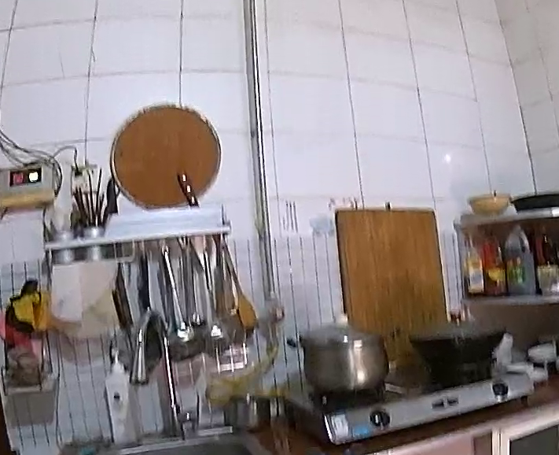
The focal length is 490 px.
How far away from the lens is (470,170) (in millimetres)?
1985

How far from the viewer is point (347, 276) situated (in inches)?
66.86

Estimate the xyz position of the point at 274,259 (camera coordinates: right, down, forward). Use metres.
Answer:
(-0.016, 0.107, 1.642)

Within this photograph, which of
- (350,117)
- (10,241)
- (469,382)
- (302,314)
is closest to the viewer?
(469,382)

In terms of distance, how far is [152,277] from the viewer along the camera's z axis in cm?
144.5

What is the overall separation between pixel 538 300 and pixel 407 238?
0.554m

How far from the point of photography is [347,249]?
1720 millimetres

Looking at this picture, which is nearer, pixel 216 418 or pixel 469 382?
pixel 469 382

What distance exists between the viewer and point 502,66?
7.159ft

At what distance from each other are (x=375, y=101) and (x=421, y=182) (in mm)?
377

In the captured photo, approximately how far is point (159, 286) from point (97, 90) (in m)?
0.732

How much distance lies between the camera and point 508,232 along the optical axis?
1802 millimetres

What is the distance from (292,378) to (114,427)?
2.000ft

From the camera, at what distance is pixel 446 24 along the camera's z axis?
6.936ft

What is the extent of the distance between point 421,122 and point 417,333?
0.934m

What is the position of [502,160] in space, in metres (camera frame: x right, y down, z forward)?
(1.007, -0.343, 2.060)

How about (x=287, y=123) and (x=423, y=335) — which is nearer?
(x=423, y=335)

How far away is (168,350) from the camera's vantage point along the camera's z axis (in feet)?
4.496

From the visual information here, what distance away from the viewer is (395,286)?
68.68 inches

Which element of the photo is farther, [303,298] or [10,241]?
[303,298]

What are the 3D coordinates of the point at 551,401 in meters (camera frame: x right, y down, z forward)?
(0.838, 0.507, 1.250)

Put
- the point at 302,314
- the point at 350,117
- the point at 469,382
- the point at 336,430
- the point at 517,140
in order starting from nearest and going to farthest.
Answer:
the point at 336,430 < the point at 469,382 < the point at 302,314 < the point at 350,117 < the point at 517,140

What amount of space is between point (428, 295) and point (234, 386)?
2.681 feet
